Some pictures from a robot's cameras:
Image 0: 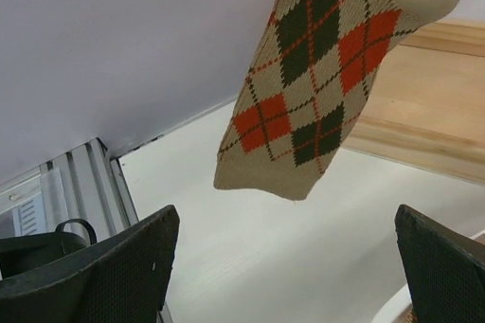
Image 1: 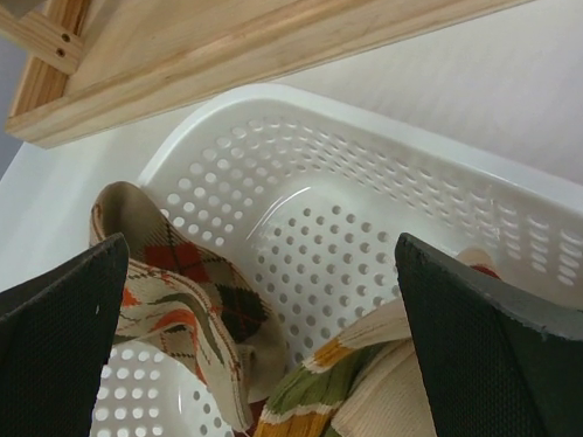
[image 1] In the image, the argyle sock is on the left.
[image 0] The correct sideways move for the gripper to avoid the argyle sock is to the left.
